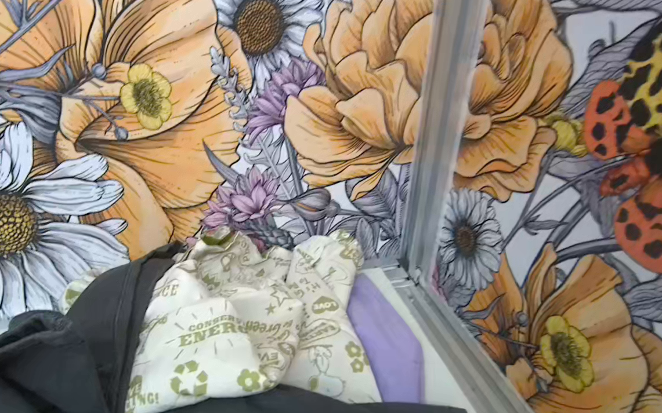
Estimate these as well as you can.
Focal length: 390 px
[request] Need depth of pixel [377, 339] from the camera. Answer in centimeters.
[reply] 41.7 cm, roughly.
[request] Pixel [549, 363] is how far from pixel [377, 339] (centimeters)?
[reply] About 16.2 cm apart.
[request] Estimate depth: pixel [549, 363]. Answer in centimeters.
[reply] I'd say 42.6 cm.
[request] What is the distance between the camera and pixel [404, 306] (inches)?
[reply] About 20.1 in.
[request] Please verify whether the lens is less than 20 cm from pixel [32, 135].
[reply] No.
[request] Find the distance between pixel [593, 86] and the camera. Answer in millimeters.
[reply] About 376 mm from the camera.
